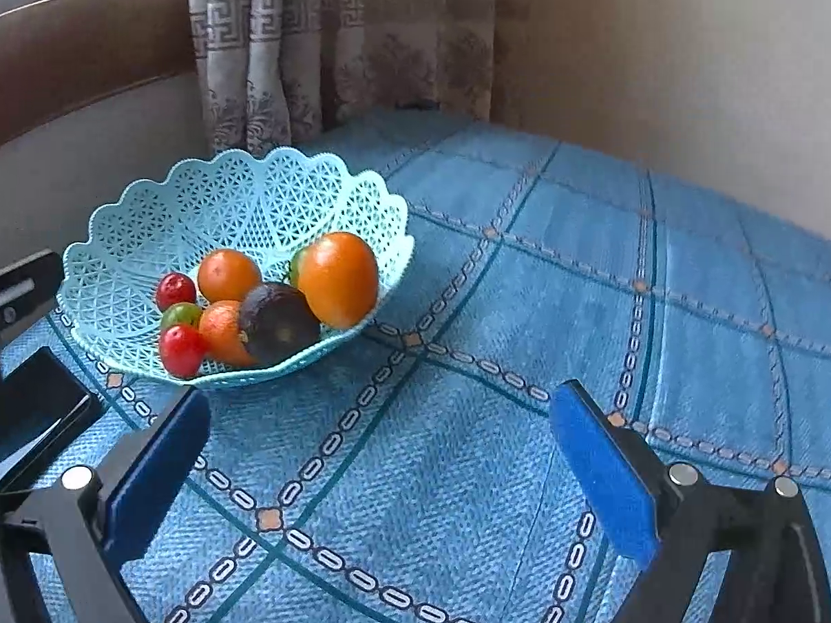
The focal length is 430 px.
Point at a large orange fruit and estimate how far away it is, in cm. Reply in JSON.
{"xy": [339, 277], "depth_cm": 18.1}
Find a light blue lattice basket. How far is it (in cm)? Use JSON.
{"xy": [245, 197], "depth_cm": 31.8}
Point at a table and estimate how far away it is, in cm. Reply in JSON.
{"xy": [692, 362], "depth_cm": 21.8}
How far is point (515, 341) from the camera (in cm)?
23.8
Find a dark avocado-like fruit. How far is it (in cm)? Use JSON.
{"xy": [276, 322], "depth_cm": 18.8}
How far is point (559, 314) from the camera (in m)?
0.258
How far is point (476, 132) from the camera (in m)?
0.516
